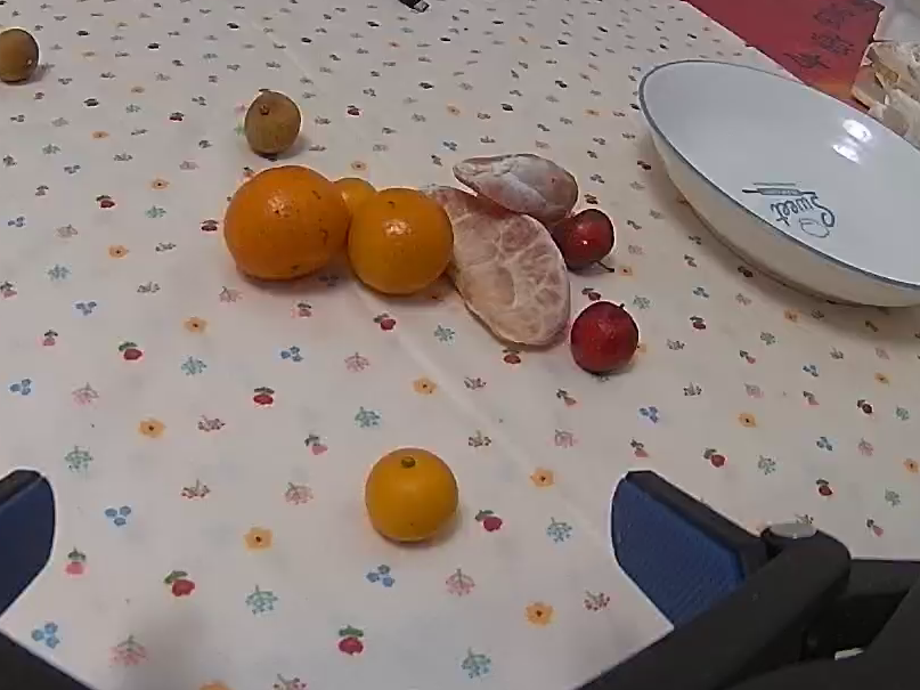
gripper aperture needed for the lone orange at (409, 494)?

Approximately 2.6 centimeters

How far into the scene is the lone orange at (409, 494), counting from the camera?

Approximately 22.3 centimeters

